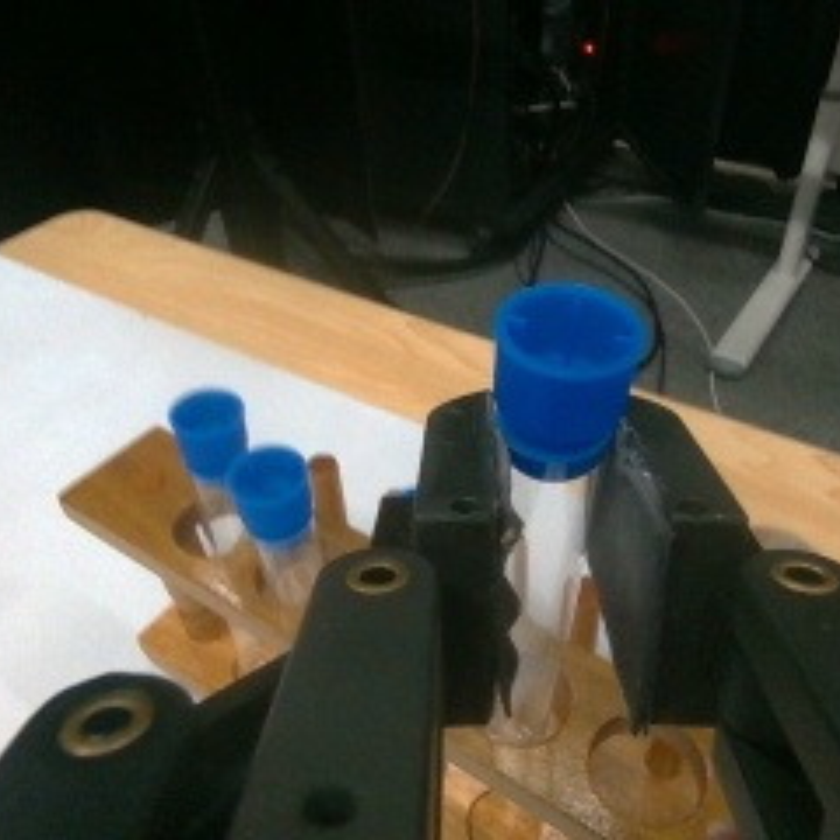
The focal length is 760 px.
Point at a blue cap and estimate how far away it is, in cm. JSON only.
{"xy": [568, 327], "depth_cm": 7.3}
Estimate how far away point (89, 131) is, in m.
1.291
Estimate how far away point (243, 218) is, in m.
1.555
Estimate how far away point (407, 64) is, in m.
1.412
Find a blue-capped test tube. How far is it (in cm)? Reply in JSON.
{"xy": [208, 414], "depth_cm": 17.0}
